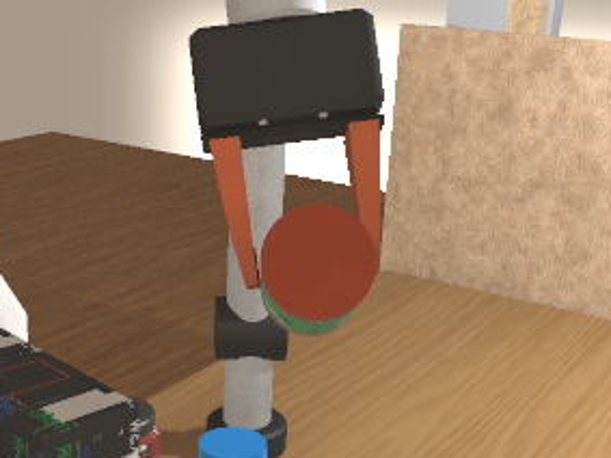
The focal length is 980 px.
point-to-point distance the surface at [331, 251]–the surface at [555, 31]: 1992 mm
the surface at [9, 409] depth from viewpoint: 448 mm
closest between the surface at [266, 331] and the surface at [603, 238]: the surface at [266, 331]
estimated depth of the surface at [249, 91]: 552 mm
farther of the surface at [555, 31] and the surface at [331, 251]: the surface at [555, 31]
